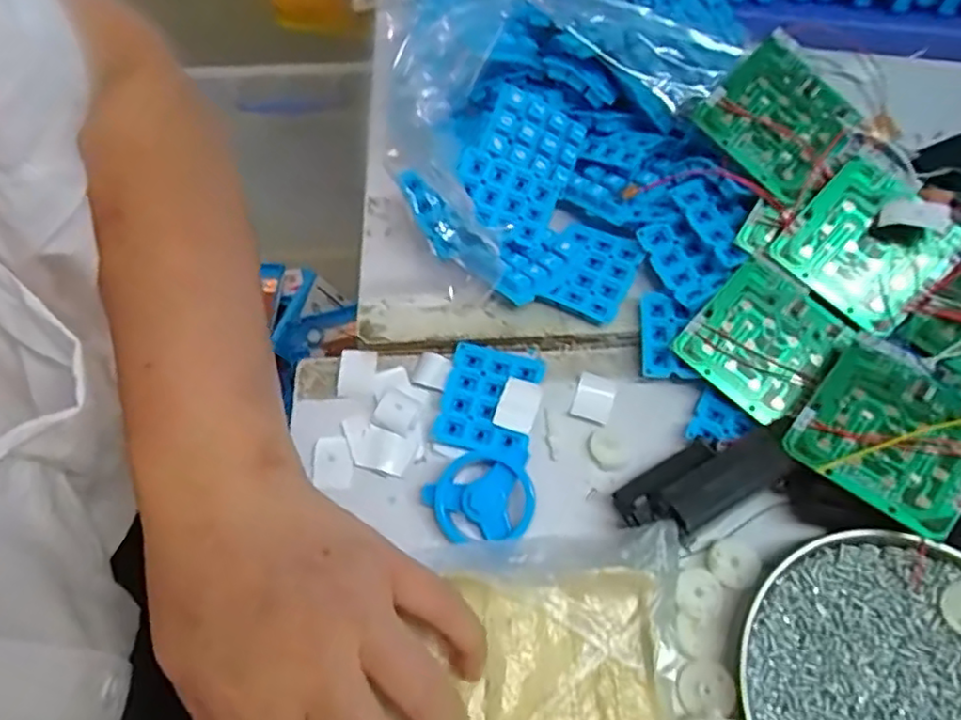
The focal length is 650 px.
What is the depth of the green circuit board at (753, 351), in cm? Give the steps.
Edge pixels: (710, 298), (814, 386)
Real size ≈ 7.0 cm
Size in the image = √((814 − 710)² + (386 − 298)²) = 136 px
Depth = focal length × real size / size in the image = 650 × 7.0 / 136 = 33.5 cm
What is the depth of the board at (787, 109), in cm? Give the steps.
Edge pixels: (732, 70), (835, 169)
Real size ≈ 7.7 cm
Size in the image = √((835 − 732)² + (169 − 70)²) = 143 px
Depth = focal length × real size / size in the image = 650 × 7.7 / 143 = 35.0 cm
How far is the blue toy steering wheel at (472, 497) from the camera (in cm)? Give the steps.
Edge pixels: (421, 497), (535, 497)
Real size ≈ 5.6 cm
Size in the image = 535 − 421 = 114 px
Depth = focal length × real size / size in the image = 650 × 5.6 / 114 = 31.9 cm
